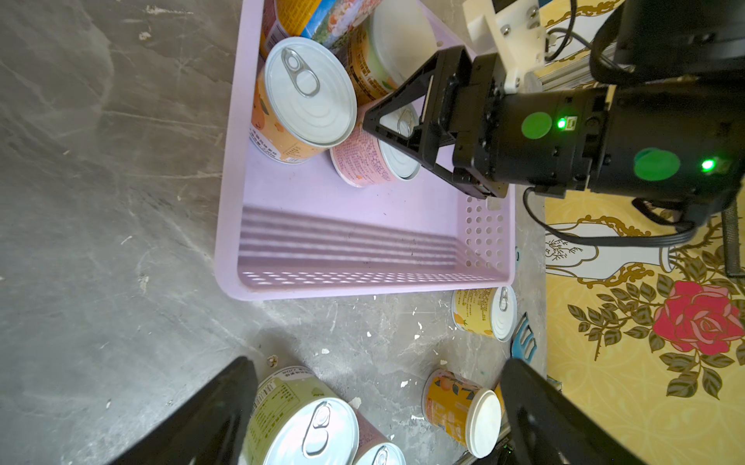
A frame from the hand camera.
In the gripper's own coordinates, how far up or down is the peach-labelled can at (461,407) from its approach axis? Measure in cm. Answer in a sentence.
In the gripper's frame, the vertical correction needed to align with the peach-labelled can at (461,407) is 22.6 centimeters down.

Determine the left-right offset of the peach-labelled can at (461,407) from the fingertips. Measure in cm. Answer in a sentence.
Centering the tool tip on the peach-labelled can at (461,407) calls for a sideways translation of 10.2 centimeters to the right.

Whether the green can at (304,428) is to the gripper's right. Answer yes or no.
no

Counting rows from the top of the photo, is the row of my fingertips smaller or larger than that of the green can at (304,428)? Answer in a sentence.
The row number is smaller for the fingertips.

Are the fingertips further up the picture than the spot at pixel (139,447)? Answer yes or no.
Yes.

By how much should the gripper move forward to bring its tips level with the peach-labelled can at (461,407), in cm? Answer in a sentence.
Along the gripper's pointing direction, the peach-labelled can at (461,407) lies ahead of the fingertips by 11.8 centimeters.

